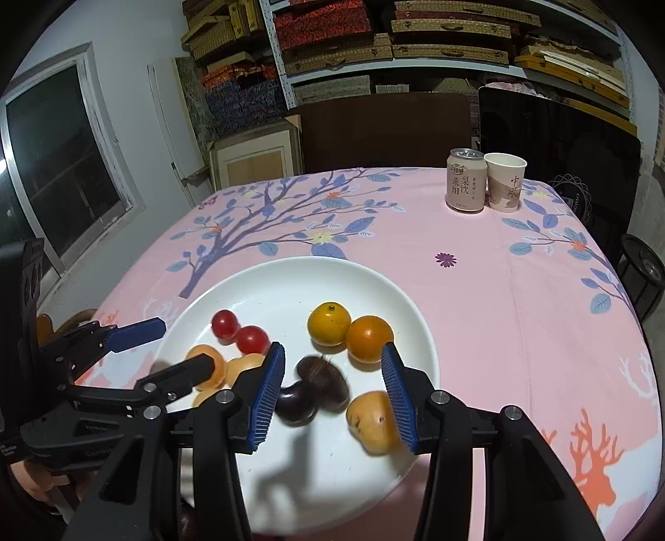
Operator: How far into the scene is pixel [294, 113], counting from the camera (inches)? Just the number.
Robot: 42.7
Operator: From the camera's point of view, which is nearer: pixel [312, 405] or pixel [412, 145]?
Robot: pixel [312, 405]
Operator: Give me the depth of pixel [202, 98]. (in inches) Just the number.
Robot: 45.9
Operator: Please identify which of pixel [297, 282] and pixel [334, 199] is nearest the camera.
Robot: pixel [297, 282]
Operator: depth from camera for pixel [216, 342]
(in inches) Just the number.
Robot: 9.6
